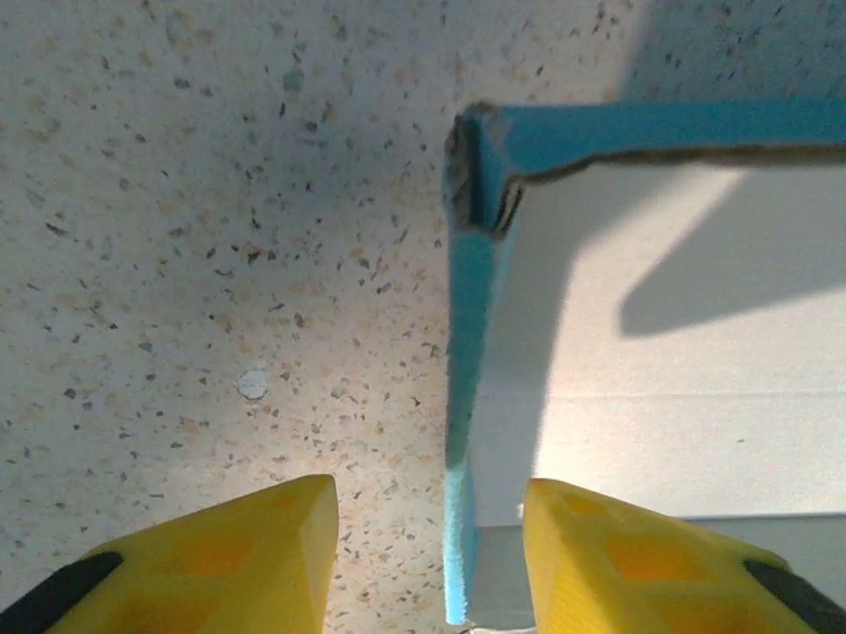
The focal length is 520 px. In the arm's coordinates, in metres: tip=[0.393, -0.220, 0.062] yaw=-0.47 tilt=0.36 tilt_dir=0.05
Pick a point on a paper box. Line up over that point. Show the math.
Paper box: at (648, 254)
Where the gripper would land: (374, 394)
Error right in the picture ≈ 0.072 m
Error up in the picture ≈ 0.037 m
Picture right, in the arm's axes = (cos(yaw), sin(yaw)) = (cos(-0.47), sin(-0.47)) = (0.892, -0.453)
Picture up, in the arm's axes = (-sin(yaw), cos(yaw)) = (0.453, 0.892)
Move = error right × picture right + error up × picture up = 0.072 × (0.892, -0.453) + 0.037 × (0.453, 0.892) = (0.081, 0.000) m
New position = tip + move = (0.393, -0.220) + (0.081, 0.000) = (0.474, -0.220) m
Distance to move = √(0.081² + 0.000²) = 0.081 m
Lined up to begin with (within 0.02 m)? 0.081 ≥ 0.02, so no
